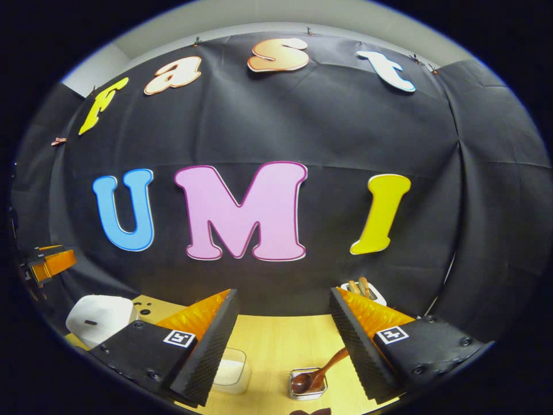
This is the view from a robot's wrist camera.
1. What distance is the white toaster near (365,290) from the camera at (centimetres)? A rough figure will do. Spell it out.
fifty-one centimetres
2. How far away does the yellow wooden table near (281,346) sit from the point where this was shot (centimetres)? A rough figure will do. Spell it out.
forty-four centimetres
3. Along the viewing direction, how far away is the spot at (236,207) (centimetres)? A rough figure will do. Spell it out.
forty-eight centimetres
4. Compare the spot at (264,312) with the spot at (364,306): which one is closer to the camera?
the spot at (364,306)
